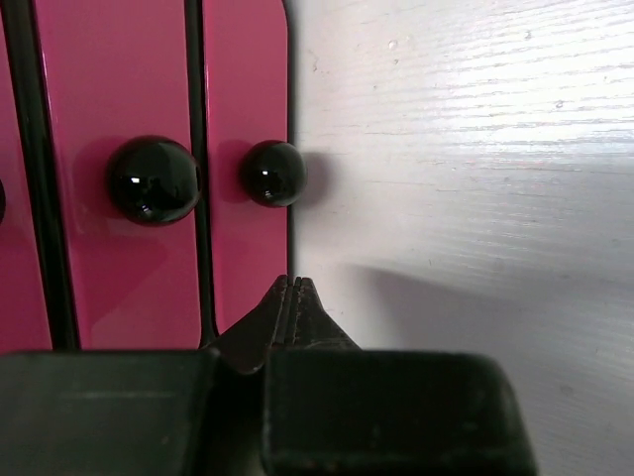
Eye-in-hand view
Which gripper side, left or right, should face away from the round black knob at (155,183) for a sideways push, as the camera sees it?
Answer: Right
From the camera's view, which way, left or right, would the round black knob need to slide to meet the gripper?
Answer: Right
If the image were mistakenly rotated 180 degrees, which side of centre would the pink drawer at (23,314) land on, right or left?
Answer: Right
